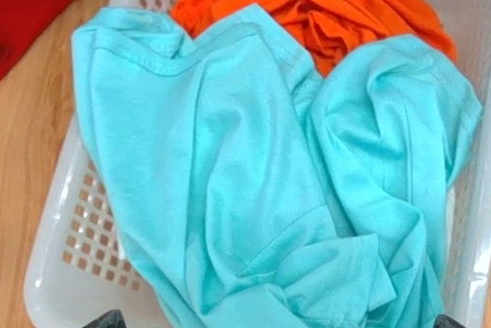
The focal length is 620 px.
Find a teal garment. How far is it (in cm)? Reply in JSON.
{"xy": [278, 170], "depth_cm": 36.2}
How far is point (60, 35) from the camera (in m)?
0.559
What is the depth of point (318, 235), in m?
0.357
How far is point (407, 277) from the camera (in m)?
0.348
